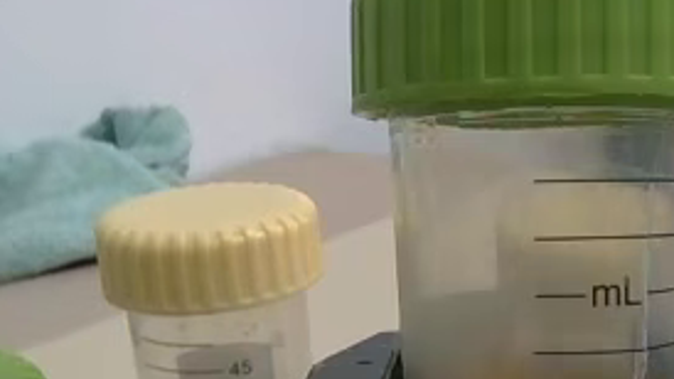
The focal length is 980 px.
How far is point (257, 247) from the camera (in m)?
0.143
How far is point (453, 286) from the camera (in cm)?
8.1
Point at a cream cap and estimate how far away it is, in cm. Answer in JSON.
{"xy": [202, 247], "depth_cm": 14.0}
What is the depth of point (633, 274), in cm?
7.8
